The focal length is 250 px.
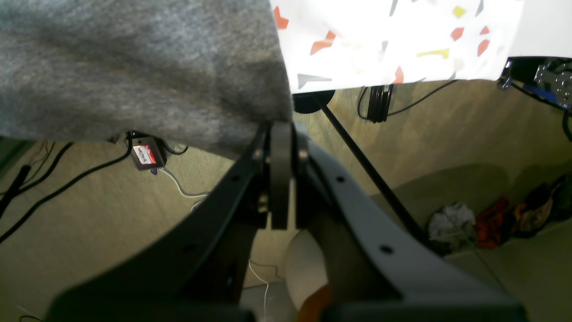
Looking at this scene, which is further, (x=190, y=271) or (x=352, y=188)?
(x=352, y=188)

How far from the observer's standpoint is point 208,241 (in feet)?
0.194

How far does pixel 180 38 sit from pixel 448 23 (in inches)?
6.96

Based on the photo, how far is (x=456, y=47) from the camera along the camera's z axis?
0.591 ft

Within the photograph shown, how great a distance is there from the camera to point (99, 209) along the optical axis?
1.069 metres

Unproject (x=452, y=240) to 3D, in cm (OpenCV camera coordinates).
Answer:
(120.1, 57.2, 176.5)

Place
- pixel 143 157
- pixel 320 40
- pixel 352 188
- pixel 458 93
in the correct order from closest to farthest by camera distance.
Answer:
pixel 352 188 < pixel 320 40 < pixel 143 157 < pixel 458 93

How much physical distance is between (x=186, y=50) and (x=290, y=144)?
74 mm

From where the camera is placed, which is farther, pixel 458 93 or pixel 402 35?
pixel 458 93

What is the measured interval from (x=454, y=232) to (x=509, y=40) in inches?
76.19

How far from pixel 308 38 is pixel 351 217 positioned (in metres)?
0.129

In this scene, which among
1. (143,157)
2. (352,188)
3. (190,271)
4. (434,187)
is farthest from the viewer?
(434,187)

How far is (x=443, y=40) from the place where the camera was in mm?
175

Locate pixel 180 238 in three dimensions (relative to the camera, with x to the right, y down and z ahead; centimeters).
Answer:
(-2.6, 1.9, 6.0)

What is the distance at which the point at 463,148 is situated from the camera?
1.343 metres

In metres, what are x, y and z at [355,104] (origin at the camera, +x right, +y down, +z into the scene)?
(0.299, -0.244, 1.052)

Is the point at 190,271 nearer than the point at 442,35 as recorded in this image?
Yes

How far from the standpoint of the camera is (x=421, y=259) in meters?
0.056

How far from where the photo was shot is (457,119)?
1222mm

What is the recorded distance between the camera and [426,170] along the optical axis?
4.510ft

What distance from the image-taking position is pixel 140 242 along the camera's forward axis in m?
1.221

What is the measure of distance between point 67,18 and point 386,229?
16.4cm

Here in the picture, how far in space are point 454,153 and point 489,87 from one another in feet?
1.190
